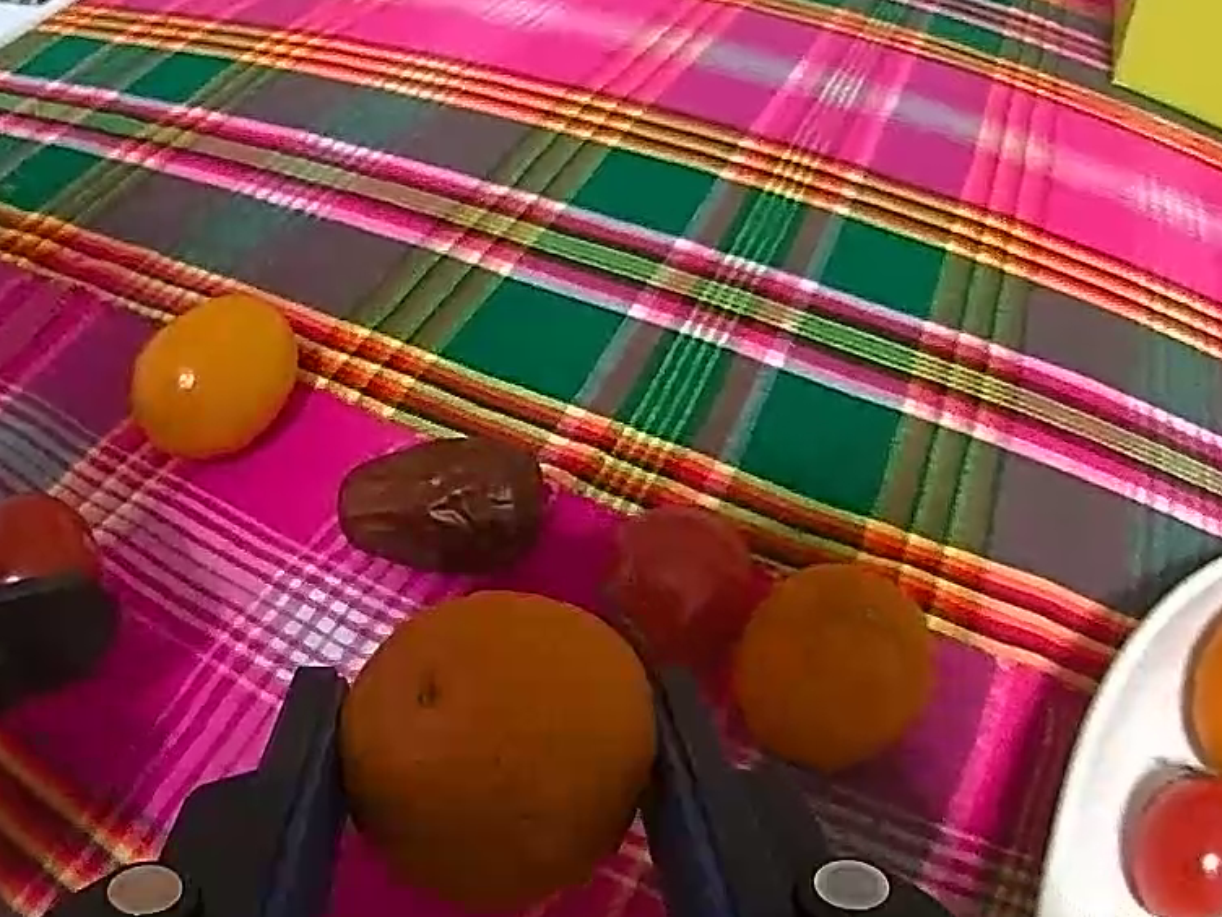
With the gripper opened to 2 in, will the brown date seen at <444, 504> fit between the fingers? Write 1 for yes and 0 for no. 1
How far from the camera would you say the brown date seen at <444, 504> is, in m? approx. 0.188 m
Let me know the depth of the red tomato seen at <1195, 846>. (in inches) approx. 5.0 in
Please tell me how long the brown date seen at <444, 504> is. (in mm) approx. 41 mm
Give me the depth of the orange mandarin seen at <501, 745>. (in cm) approx. 9.7 cm
